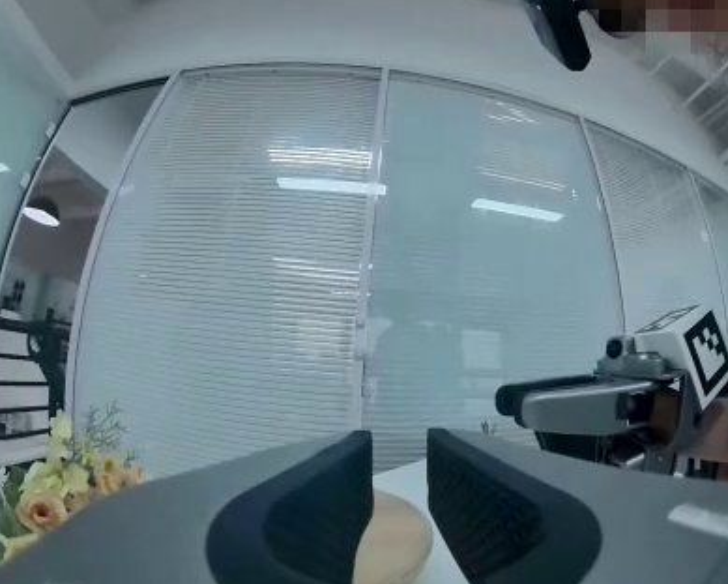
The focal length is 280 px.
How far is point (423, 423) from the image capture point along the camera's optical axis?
815mm

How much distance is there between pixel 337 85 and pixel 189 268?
1.017 meters

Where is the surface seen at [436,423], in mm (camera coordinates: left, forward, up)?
(-220, 811, -414)

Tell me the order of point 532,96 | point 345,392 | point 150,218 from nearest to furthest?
point 345,392 < point 150,218 < point 532,96

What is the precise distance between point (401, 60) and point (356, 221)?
0.950m

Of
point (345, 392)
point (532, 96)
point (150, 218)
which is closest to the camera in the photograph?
point (345, 392)

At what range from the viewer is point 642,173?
1.101 metres

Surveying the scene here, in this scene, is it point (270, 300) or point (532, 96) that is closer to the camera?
point (270, 300)

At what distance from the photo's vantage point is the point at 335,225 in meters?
0.974

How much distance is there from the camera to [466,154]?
1054 mm

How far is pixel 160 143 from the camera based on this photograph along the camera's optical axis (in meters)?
1.070

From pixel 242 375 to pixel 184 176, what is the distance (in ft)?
2.688

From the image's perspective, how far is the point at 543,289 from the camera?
92.1cm

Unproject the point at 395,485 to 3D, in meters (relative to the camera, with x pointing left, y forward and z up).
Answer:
(-0.057, 0.522, -0.408)

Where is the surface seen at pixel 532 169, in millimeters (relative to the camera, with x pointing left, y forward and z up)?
(-728, 1050, 550)

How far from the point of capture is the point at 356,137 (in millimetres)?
1071

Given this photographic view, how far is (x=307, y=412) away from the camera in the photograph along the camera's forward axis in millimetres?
828

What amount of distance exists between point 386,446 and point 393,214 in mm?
773

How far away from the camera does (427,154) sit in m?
1.048

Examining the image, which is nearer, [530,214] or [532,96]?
[530,214]

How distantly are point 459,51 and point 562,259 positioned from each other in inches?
49.59

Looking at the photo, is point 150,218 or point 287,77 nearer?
point 150,218

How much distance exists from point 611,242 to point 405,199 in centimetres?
96.3
